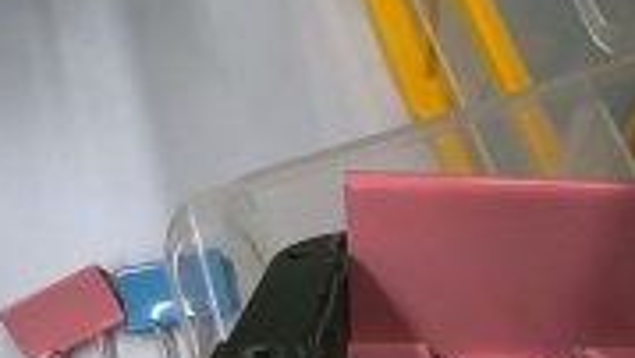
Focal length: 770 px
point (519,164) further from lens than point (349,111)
no
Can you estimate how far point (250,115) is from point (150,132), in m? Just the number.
0.046
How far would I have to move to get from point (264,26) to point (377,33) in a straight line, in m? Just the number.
0.058
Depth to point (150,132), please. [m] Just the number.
0.376
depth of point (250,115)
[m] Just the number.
0.376
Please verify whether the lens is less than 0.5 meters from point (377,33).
yes
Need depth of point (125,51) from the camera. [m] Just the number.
0.400
